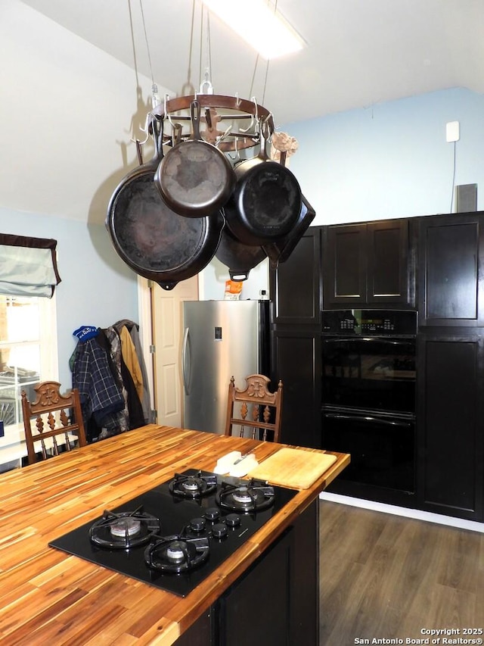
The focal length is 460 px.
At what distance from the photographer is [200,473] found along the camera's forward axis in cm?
183

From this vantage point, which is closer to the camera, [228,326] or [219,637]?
[219,637]

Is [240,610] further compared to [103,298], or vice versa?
[103,298]

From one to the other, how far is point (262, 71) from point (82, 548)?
113 inches

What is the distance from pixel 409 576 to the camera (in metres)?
2.60

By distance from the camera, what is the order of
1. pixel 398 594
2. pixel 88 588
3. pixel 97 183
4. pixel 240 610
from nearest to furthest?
pixel 88 588
pixel 240 610
pixel 398 594
pixel 97 183

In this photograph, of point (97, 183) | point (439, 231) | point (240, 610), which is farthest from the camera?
point (97, 183)

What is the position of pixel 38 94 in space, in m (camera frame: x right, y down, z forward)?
(-1.17, -1.31, 2.66)

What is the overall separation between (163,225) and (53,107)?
1877 mm

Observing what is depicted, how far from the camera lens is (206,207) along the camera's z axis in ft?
4.27

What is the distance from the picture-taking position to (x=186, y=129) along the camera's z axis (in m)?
3.62

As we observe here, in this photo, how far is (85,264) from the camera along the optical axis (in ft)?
13.1

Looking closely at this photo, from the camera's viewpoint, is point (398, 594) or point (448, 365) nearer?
point (398, 594)

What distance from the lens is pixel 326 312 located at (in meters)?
3.49

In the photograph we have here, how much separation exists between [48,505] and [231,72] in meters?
2.69

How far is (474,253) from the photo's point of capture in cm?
296

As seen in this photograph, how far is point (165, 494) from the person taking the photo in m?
1.65

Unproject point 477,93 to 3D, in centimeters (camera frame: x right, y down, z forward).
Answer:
(166, -161, 325)

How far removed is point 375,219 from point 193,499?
2.81 m

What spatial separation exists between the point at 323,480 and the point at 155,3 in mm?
2314

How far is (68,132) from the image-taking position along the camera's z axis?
9.95ft

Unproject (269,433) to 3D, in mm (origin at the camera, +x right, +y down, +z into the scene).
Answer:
(229, 916, 3830)

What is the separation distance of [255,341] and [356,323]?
811 mm
